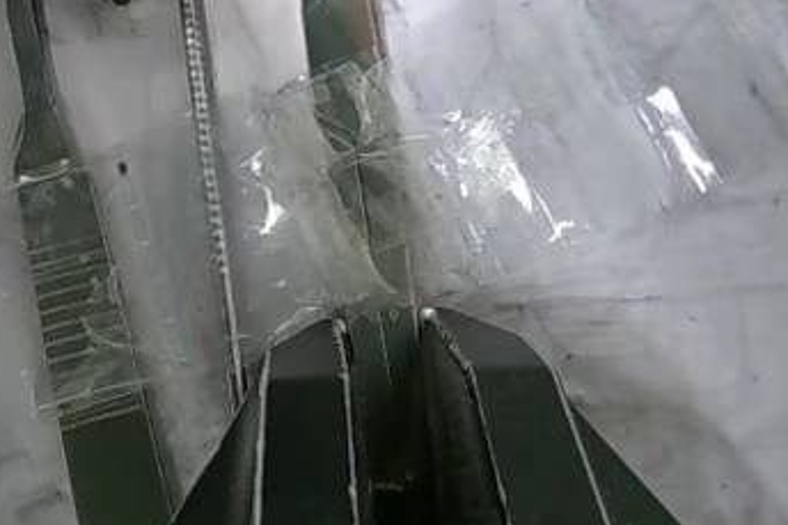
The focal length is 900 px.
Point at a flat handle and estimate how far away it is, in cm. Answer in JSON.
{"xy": [65, 269], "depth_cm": 11.2}
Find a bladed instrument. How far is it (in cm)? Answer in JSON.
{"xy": [342, 40], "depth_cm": 11.9}
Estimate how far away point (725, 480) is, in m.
0.101
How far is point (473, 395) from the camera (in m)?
0.084
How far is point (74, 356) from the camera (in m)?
0.109
